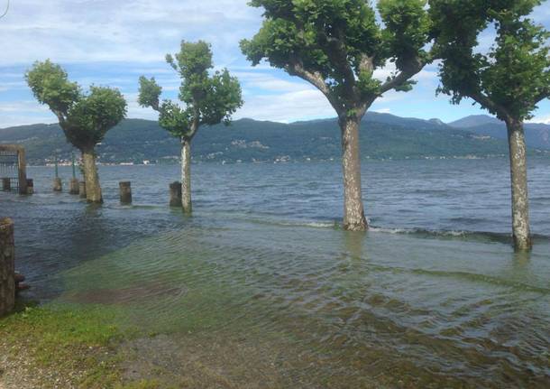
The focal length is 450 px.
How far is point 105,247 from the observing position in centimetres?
1608

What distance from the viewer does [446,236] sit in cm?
2002

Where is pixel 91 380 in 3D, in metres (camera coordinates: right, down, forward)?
(-2.37, 2.40, 5.87)

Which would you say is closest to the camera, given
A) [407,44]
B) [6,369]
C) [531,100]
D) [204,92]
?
[6,369]

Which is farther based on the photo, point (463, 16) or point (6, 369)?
point (463, 16)

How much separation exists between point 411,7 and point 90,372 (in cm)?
1524

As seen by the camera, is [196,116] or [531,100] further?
[196,116]

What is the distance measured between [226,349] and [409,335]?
3.11 metres

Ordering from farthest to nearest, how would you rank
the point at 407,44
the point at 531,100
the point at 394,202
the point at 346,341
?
1. the point at 394,202
2. the point at 407,44
3. the point at 531,100
4. the point at 346,341

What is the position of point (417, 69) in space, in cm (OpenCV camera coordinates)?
(559, -493, 1789)

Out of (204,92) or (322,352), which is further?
(204,92)

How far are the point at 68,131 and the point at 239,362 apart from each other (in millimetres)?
29155

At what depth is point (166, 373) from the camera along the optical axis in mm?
6215

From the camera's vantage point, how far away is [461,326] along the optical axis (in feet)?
26.8

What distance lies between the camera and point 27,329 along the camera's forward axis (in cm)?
765

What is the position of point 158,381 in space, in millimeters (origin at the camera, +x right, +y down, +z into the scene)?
(-1526, 2440, 5941)

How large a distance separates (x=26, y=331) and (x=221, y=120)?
875 inches

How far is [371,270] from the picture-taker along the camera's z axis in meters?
12.6

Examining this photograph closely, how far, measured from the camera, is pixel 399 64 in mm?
18297

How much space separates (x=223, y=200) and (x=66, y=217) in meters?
17.7

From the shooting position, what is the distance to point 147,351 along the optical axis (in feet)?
22.8

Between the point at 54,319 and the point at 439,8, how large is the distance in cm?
1497

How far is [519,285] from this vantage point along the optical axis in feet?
36.1
